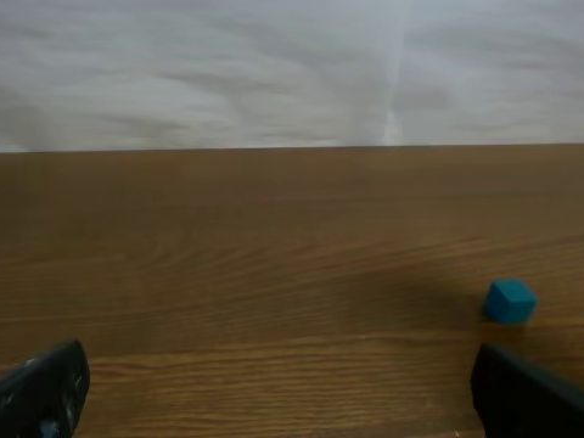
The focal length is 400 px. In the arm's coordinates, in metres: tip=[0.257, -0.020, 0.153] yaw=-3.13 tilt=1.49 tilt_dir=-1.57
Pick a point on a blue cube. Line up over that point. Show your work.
Blue cube: pixel (510, 303)
Where the gripper would land: below the image
Error right in the image: about 0.180 m
Error up in the image: about 0.180 m
Image right, in the arm's axes = (cos(yaw), sin(yaw)) = (cos(-3.13), sin(-3.13)) = (-1.000, -0.012)
Image up, in the arm's axes = (-sin(yaw), cos(yaw)) = (0.012, -1.000)
Move = error right * image right + error up * image up = 0.180 * (-1.000, -0.012) + 0.180 * (0.012, -1.000) = (-0.178, -0.182) m
Goal = tip + move = (0.257, -0.020) + (-0.178, -0.182) = (0.079, -0.202) m
Distance to move = sqrt((-0.178)^2 + (-0.182)^2) = 0.255 m
Lined up already (within 0.02 m)? 0.255 >= 0.02, so no
